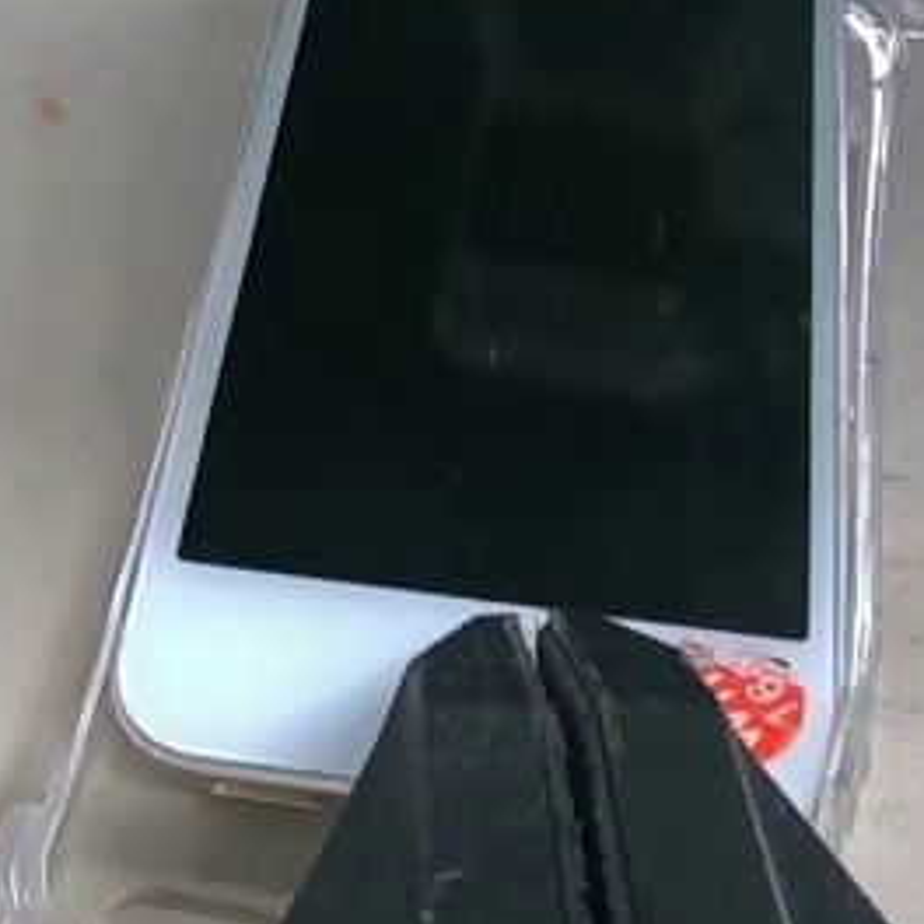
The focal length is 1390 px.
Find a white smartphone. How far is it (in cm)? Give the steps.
Location: (519, 337)
Endpoints: (212, 270), (839, 289)
Size in pixels = √((839 − 212)² + (289 − 270)²) = 627 px
True size ≈ 5.7 cm
Depth = focal length × true size ÷ size in pixels = 1390 × 5.7 ÷ 627 = 12.6 cm
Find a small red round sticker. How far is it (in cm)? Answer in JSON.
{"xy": [761, 691], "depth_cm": 10.7}
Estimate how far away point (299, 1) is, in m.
0.139
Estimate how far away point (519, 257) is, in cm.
12.5
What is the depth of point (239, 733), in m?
0.105
